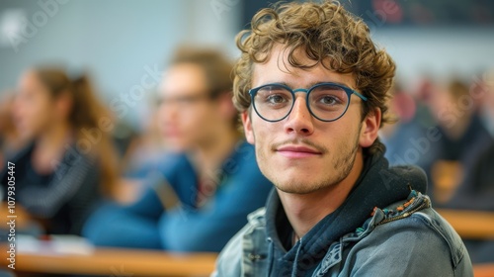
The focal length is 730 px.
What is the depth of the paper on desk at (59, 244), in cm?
288.7
